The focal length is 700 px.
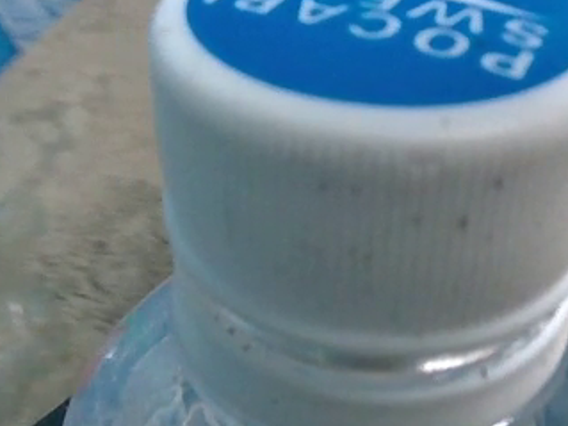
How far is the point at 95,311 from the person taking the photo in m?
0.400

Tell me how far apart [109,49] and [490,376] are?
0.590m

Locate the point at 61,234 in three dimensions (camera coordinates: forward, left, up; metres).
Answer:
(0.454, 0.139, -0.013)

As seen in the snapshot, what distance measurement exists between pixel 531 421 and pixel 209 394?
0.032 metres

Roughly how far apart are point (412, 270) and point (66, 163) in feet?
1.585

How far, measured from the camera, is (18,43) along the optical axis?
66.4 cm

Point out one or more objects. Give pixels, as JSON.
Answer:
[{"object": "blue-topped cap", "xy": [389, 24]}]

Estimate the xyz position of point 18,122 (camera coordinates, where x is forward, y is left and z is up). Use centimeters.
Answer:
(56.4, 20.7, 7.2)

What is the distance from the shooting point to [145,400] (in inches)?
2.88

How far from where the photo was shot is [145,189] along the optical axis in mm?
461

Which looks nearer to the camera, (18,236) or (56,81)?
(18,236)

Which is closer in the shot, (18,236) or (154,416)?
(154,416)

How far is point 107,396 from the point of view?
7.6 centimetres

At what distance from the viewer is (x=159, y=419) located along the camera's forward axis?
0.071 metres

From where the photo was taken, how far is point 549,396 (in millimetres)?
71

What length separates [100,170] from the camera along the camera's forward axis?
1.606 feet

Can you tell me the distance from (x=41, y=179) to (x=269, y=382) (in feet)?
1.543

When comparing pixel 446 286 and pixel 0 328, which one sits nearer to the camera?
pixel 446 286
